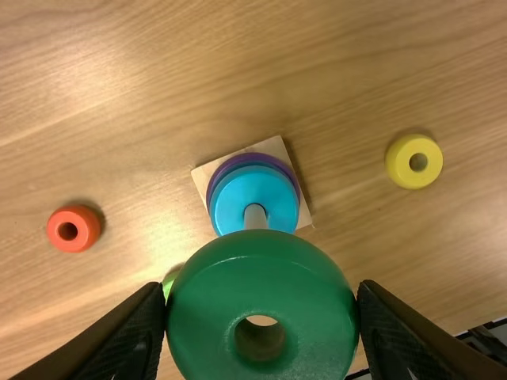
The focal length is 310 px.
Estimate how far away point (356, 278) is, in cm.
30.9
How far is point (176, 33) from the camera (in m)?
0.266
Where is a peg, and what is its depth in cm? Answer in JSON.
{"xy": [255, 216], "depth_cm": 18.8}
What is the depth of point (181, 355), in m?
0.087
